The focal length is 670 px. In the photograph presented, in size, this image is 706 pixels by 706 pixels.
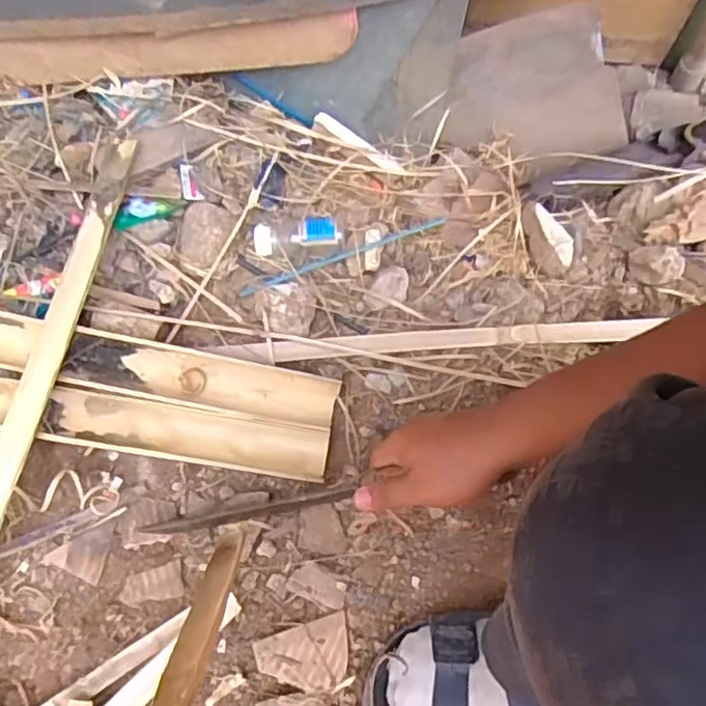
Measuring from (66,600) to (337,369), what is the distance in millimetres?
341

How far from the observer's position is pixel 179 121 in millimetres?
751

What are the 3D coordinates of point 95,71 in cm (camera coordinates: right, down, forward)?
(-29.5, -32.4, 77.4)

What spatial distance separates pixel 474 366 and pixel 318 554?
0.252m

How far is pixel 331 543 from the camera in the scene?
633mm

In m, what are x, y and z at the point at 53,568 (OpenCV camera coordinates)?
(-0.285, 0.206, 0.631)

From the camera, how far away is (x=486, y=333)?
71.4 cm

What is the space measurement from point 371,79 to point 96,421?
0.470m

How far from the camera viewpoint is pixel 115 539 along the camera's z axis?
64.0 centimetres

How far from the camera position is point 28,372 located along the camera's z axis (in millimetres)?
655

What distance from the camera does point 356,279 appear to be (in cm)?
73.7

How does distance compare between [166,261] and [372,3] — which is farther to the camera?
[166,261]

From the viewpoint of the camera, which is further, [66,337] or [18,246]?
[18,246]

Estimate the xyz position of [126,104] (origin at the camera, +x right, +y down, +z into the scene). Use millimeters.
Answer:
(-262, -288, 780)

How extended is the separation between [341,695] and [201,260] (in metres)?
0.459

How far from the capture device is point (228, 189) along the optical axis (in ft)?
2.510

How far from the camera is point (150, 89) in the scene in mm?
777

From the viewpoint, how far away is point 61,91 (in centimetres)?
80.1

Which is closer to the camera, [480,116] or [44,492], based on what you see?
[44,492]

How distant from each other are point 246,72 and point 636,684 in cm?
72.2

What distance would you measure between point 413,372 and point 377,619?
0.246m
